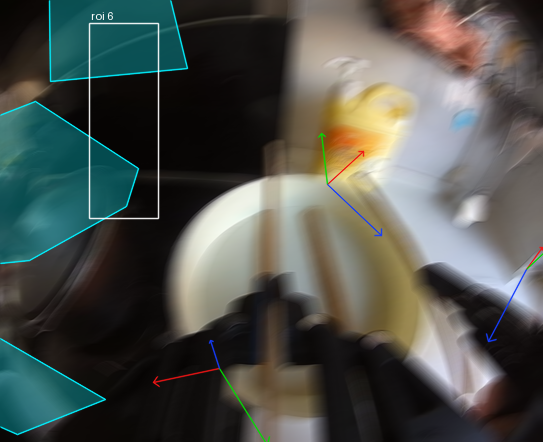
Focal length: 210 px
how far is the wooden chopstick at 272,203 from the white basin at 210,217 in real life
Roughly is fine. roughly 4 inches
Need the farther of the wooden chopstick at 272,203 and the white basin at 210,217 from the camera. the white basin
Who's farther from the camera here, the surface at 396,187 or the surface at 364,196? the surface at 396,187
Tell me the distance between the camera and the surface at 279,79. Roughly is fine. roughly 10 inches
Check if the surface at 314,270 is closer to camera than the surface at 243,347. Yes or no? no
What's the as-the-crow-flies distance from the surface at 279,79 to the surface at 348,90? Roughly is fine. roughly 4 inches
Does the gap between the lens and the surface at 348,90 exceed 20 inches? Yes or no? no
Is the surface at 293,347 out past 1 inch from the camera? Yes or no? yes
